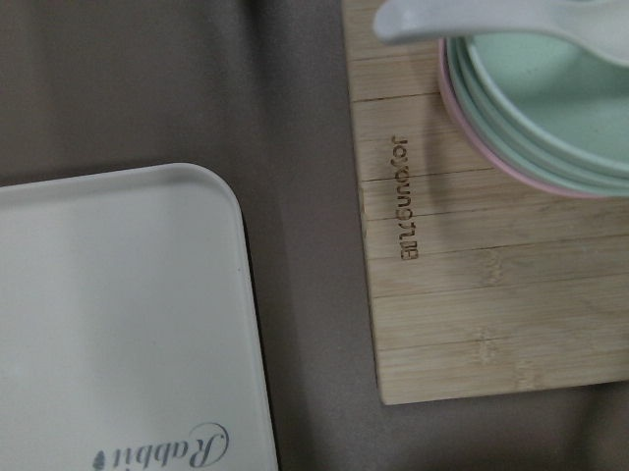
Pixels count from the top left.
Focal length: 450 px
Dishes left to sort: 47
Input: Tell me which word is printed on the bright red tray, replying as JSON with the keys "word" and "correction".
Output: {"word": "Rabbit", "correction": "The tray is white, not bright red."}
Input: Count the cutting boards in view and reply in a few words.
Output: One cutting board
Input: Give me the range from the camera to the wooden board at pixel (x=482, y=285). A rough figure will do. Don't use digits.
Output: two hundred sixty millimetres
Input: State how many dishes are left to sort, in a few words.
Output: 47 dishes
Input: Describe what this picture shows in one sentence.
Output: A white tray with printed lettering lies on a grey-brown surface beside a bamboo cutting board that holds a stack of pale green and pink bowls with a white spoon on top.
